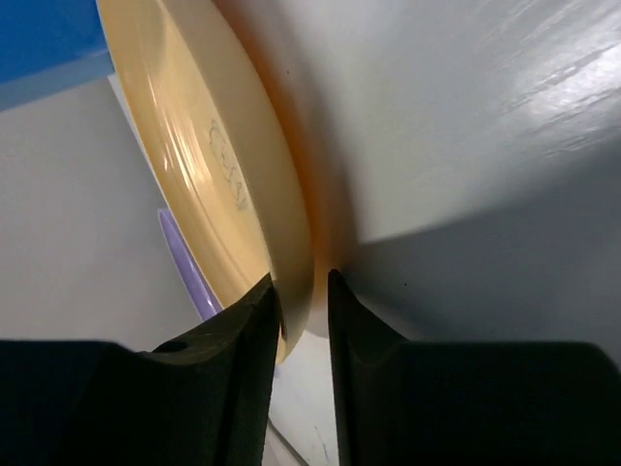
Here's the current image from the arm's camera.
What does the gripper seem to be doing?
It seems to be grasping or releasing a round dish by its rim.
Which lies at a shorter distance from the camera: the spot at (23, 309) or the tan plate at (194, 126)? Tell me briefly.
Looks like the tan plate at (194, 126).
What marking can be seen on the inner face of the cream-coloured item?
It has a faint, embossed-looking mark that resembles lettering or a logo.
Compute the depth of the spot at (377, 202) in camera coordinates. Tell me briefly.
It's about 4.2 inches away.
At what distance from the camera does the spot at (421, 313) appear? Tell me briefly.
The camera is 4.3 inches from the spot at (421, 313).
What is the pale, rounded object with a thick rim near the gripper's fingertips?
It looks like a plate or shallow dish seen at an angle.
